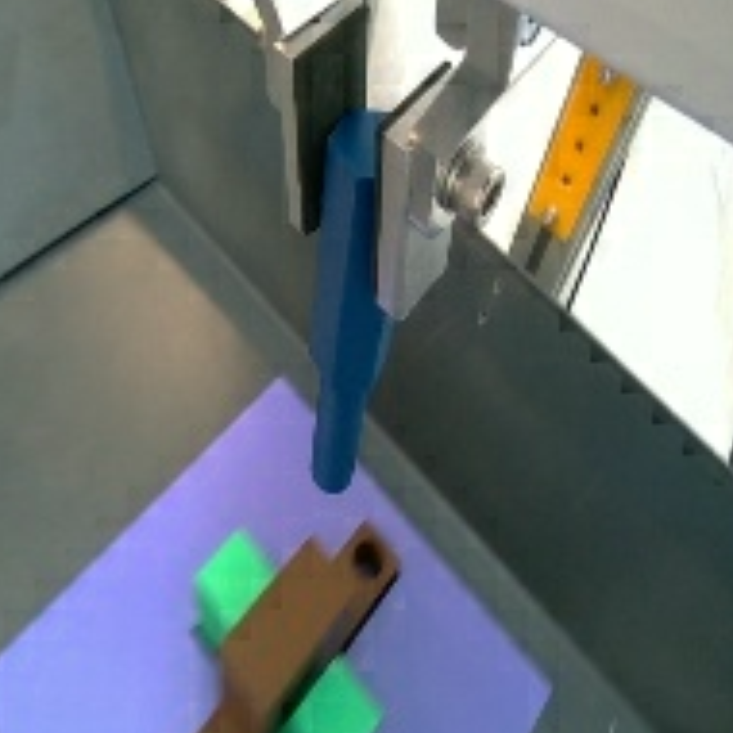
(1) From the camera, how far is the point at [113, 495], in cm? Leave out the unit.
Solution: 42
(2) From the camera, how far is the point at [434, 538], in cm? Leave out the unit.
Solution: 45
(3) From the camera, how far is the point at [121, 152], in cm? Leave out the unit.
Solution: 54
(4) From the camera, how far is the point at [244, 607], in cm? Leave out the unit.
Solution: 29
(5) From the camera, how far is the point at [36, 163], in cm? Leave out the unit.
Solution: 50
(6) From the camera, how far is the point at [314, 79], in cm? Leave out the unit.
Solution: 13
